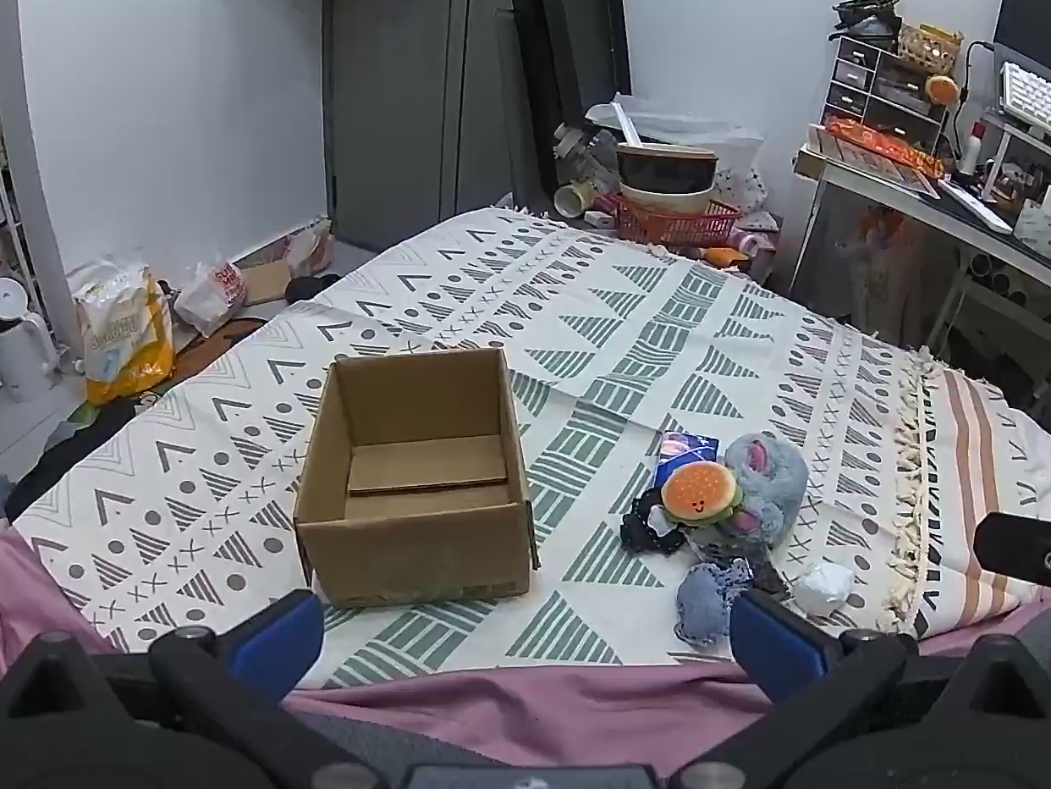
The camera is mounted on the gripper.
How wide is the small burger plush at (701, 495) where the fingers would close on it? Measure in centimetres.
It measures about 6.2 centimetres.
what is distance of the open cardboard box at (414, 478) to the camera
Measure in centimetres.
54.7 centimetres, roughly.
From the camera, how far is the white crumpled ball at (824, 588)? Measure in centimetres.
Roughly 44.4 centimetres.
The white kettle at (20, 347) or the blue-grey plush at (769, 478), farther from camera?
The white kettle, by depth.
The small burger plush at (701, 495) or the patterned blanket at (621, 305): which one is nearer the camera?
The small burger plush, I think.
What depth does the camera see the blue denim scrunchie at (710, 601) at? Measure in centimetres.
Depth: 42.4 centimetres.
